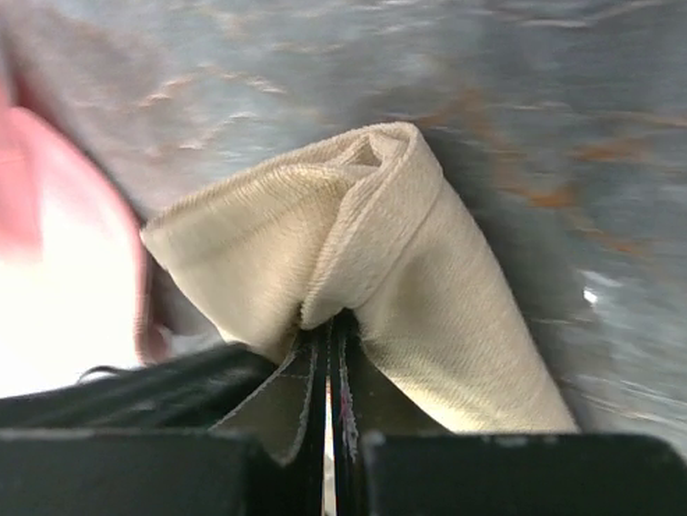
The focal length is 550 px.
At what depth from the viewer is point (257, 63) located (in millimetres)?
150

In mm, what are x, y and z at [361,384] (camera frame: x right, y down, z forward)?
(3, 22, 97)

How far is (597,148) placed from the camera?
0.309ft

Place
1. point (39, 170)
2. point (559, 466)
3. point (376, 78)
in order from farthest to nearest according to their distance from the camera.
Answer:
point (39, 170) → point (376, 78) → point (559, 466)

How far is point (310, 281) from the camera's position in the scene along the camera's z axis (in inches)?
4.63

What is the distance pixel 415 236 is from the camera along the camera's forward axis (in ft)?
0.360

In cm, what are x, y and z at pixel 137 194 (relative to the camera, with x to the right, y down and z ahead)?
(-10.9, -3.4, 28.6)

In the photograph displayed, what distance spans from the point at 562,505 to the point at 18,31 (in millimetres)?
340

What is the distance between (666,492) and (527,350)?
0.311 feet

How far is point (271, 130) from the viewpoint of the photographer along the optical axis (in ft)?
0.535

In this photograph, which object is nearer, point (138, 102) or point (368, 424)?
point (368, 424)

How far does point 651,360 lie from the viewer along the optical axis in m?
0.110

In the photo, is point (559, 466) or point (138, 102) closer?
point (559, 466)

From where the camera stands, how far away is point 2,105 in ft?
1.042

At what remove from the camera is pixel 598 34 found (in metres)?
0.084

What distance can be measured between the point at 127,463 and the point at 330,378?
0.072 meters

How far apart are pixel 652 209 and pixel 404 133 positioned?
4.9 cm

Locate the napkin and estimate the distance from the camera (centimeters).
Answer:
[356, 237], 10.7 centimeters
